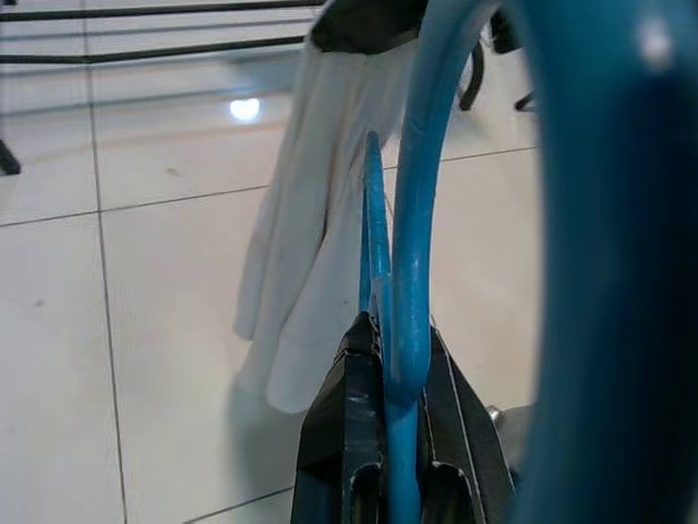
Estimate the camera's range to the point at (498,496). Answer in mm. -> I'd estimate 66 mm.
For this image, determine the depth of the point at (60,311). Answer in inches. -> 26.3 in.
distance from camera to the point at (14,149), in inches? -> About 30.8 in from the camera.
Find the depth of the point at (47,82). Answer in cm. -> Roughly 84.6 cm from the viewpoint.
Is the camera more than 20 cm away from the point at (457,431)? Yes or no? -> no
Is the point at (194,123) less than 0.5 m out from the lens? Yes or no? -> no
